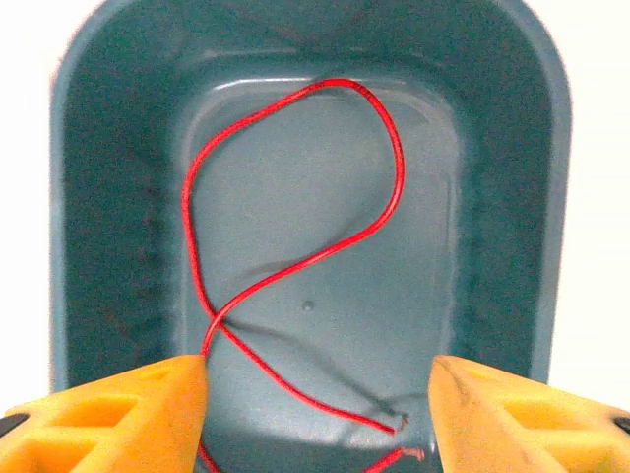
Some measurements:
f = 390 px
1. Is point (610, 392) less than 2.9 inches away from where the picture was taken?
No
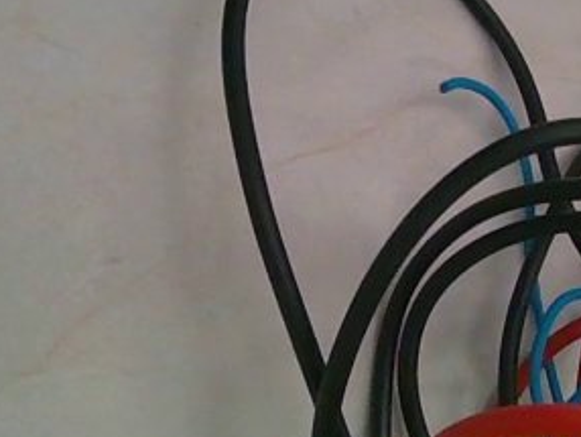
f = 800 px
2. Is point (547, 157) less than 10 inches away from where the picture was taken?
Yes
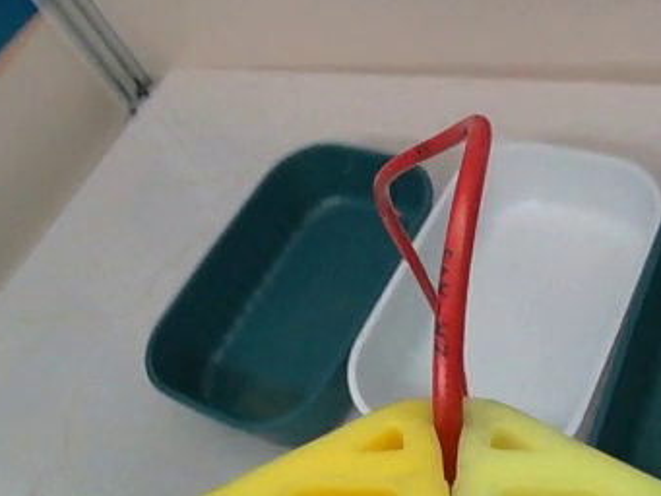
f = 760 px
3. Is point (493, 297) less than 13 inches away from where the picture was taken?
No
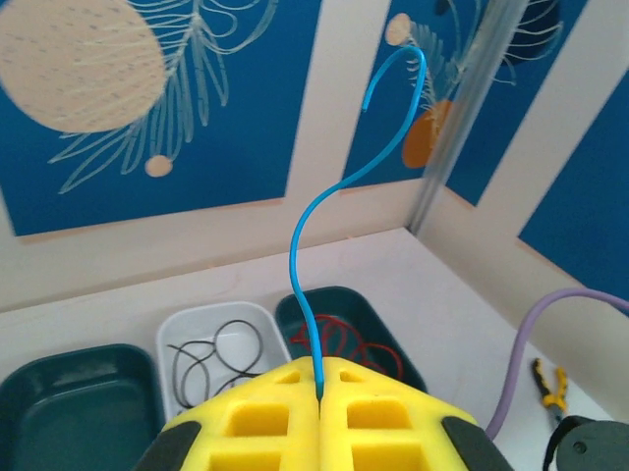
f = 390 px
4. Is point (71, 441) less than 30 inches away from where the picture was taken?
Yes
